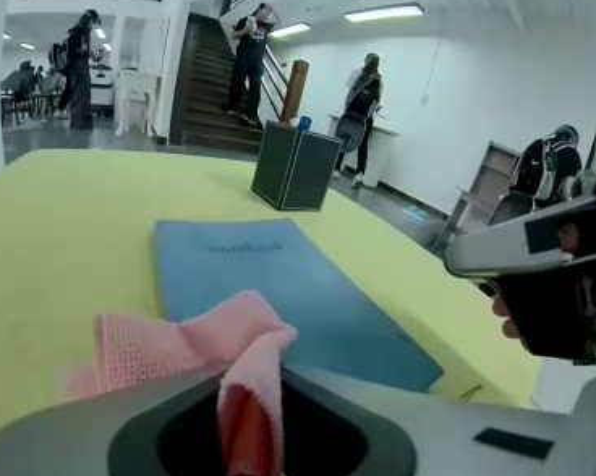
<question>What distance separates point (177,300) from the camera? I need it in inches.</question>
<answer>Approximately 5.4 inches.</answer>
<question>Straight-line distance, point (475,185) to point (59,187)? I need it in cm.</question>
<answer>Approximately 312.5 centimetres.</answer>
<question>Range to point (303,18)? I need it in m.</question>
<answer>Approximately 3.535 metres.</answer>
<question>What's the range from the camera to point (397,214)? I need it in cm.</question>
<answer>Approximately 245.6 centimetres.</answer>
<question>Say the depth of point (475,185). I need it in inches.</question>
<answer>Approximately 93.8 inches.</answer>
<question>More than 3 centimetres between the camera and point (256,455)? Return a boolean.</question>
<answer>True</answer>
